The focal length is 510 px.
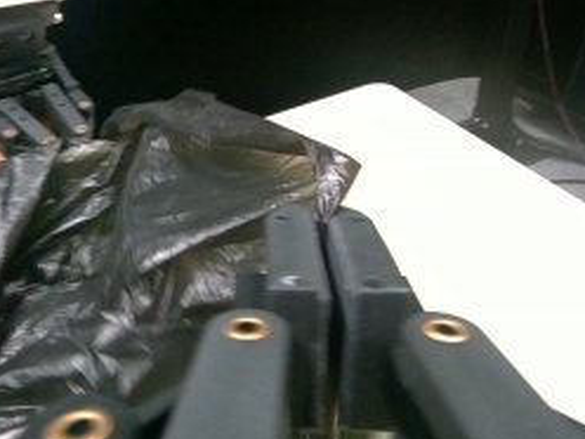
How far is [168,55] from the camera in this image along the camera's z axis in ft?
3.749

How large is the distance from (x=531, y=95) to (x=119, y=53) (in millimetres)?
1266

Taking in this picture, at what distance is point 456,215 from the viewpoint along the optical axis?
1.593 feet

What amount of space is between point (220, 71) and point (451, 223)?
0.887 metres

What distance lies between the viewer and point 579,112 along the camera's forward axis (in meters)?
1.596

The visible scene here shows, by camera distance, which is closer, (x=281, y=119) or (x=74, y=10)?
(x=281, y=119)

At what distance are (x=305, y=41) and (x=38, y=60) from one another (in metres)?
1.047

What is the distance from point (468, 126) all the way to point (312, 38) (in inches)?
26.65

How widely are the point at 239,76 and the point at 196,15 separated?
0.186 m

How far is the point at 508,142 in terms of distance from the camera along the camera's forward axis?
5.558 feet

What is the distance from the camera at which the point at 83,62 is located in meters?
1.053

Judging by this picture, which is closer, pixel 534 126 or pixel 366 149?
pixel 366 149

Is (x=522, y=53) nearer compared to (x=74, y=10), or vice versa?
(x=74, y=10)

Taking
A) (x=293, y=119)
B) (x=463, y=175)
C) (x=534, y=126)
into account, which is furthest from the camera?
(x=534, y=126)

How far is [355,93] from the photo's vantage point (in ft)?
2.228

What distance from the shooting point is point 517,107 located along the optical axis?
1.704 metres

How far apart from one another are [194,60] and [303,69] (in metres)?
0.297

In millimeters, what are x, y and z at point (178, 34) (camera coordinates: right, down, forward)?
(-257, -416, 1126)

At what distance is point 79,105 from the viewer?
31.3cm

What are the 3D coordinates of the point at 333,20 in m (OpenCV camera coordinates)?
(0.103, -0.504, 1.290)

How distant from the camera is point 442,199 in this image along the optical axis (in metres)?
0.505

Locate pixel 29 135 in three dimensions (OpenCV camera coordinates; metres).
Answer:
(-0.152, -0.048, 0.285)

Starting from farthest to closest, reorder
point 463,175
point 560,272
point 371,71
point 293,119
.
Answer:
point 371,71
point 293,119
point 463,175
point 560,272
